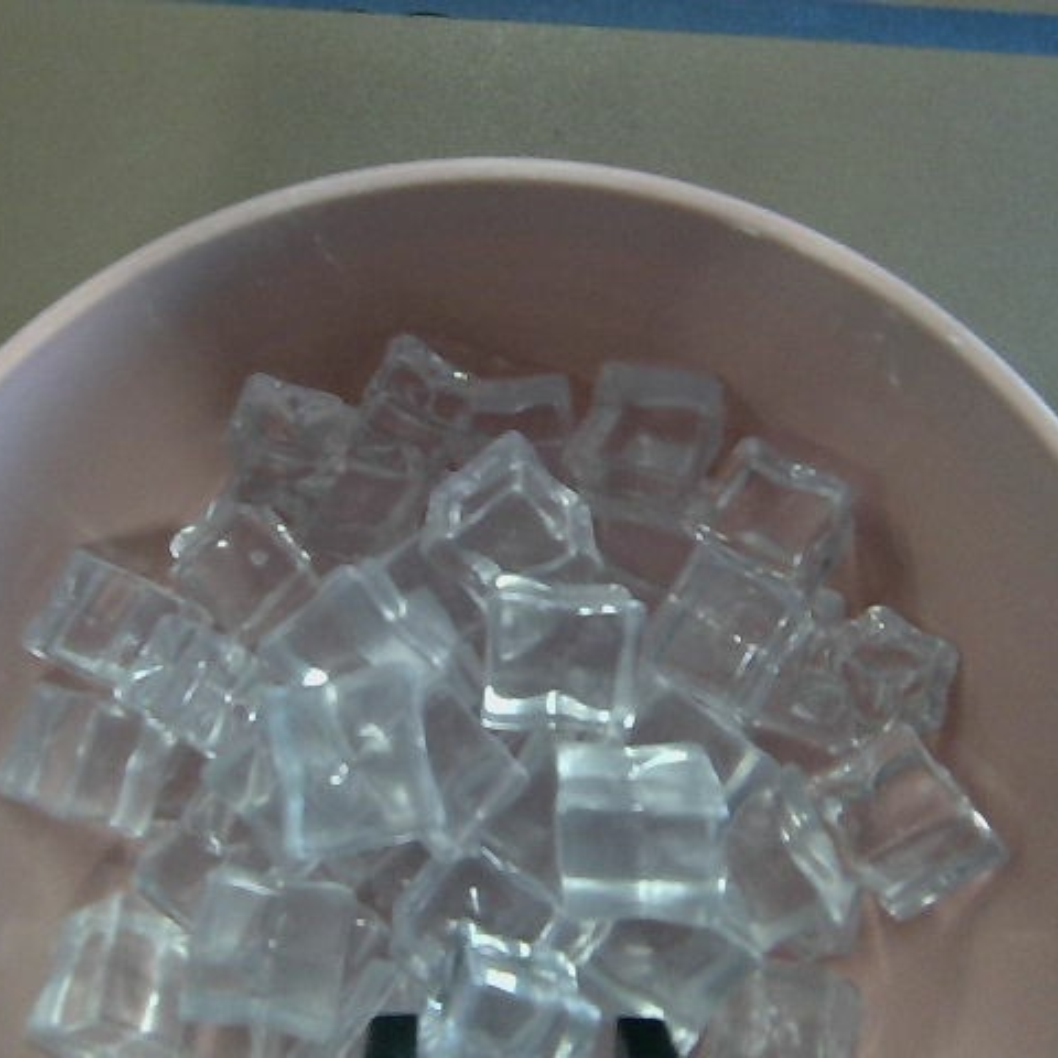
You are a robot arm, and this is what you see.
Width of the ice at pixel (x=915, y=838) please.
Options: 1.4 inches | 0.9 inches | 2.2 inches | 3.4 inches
0.9 inches

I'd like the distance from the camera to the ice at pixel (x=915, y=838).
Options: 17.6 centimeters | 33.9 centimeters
17.6 centimeters

